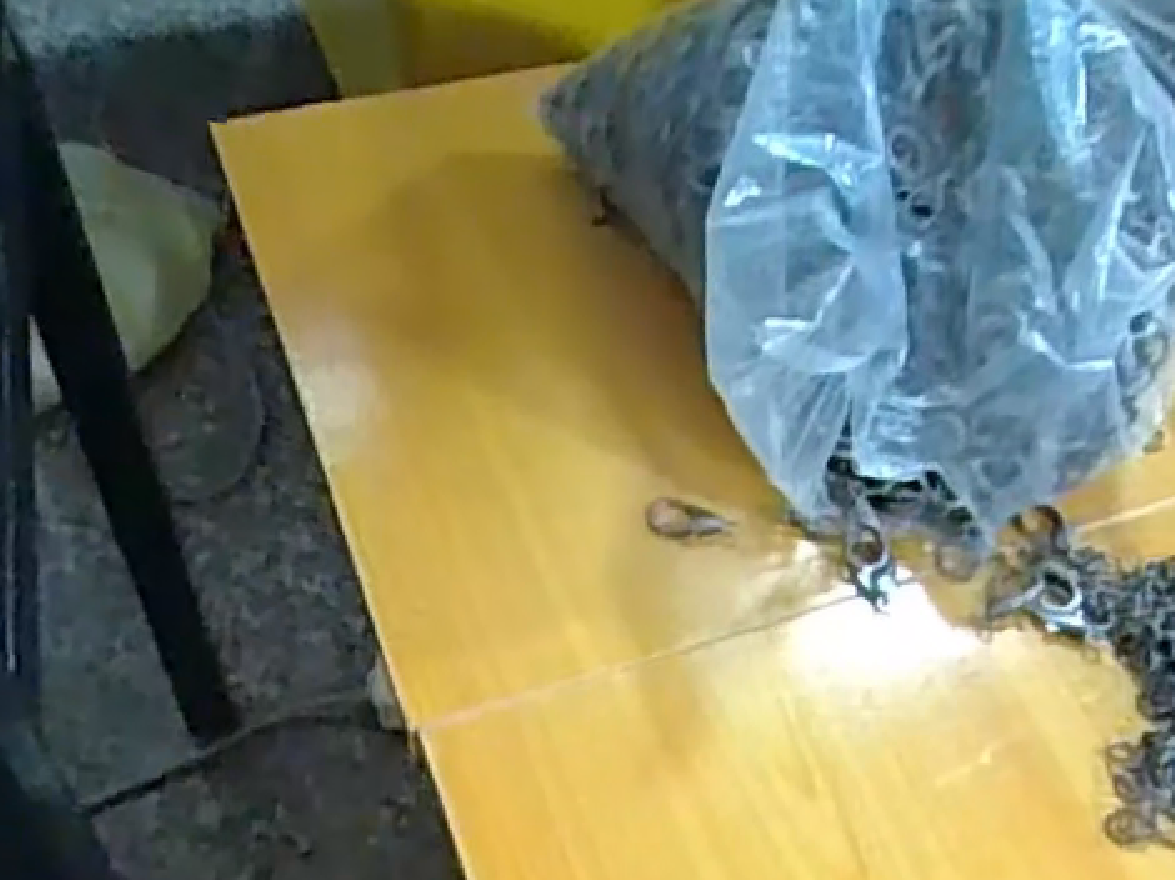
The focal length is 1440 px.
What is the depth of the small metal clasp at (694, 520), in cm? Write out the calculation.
Edge pixels: (646, 508), (727, 534)
Actual span ~ 2.6 cm
Apparent span = sqrt((727 - 646)**2 + (534 - 508)**2) = 85 px
Distance = focal length * actual span / apparent span = 1440 * 2.6 / 85 = 44.0 cm
